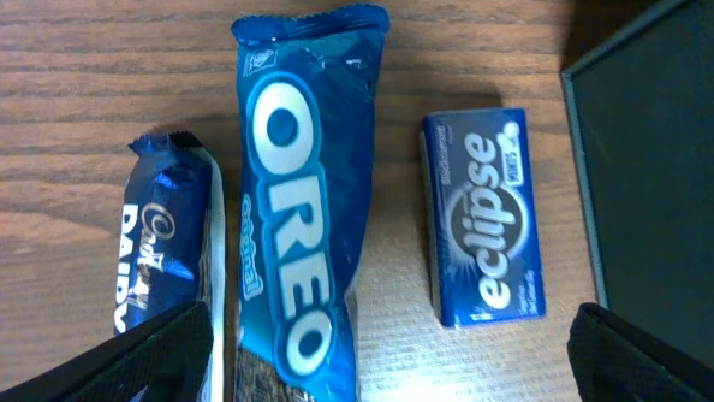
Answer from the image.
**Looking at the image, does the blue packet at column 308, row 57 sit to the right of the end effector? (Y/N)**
N

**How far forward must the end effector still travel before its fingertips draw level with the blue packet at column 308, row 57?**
about 5.8 centimetres

